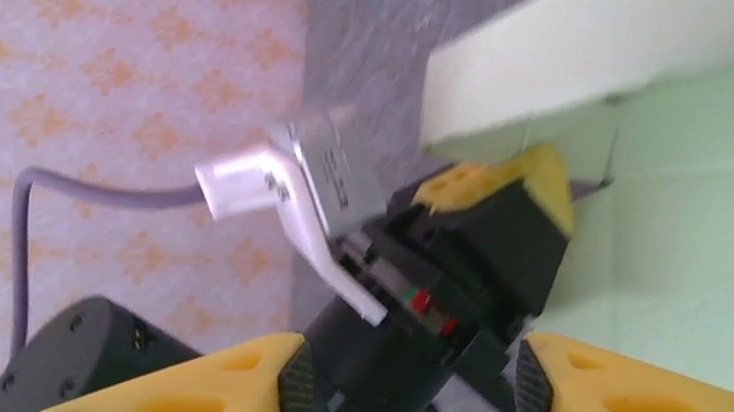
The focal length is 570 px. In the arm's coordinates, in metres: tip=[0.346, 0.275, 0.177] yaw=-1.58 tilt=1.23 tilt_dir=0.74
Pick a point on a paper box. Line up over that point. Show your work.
Paper box: at (694, 66)
Spot straight below the gripper: right of the image
Error right in the image ≈ 0.020 m, ignoring height (the point only appears left of the landing spot because of the viewpoint)
Error up in the image ≈ 0.057 m
Image right, in the arm's axes = (cos(yaw), sin(yaw)) = (cos(-1.58), sin(-1.58)) = (-0.009, -1.000)
Image up, in the arm's axes = (-sin(yaw), cos(yaw)) = (1.000, -0.009)
Move = error right * image right + error up * image up = 0.020 * (-0.009, -1.000) + 0.057 * (1.000, -0.009) = (0.057, -0.021) m
Target = tip + move = (0.346, 0.275) + (0.057, -0.021) = (0.403, 0.254) m
Length of the move = sqrt(0.057^2 + (-0.021)^2) = 0.061 m
Lined up before moving (within 0.02 m)? 0.061 >= 0.02, so no
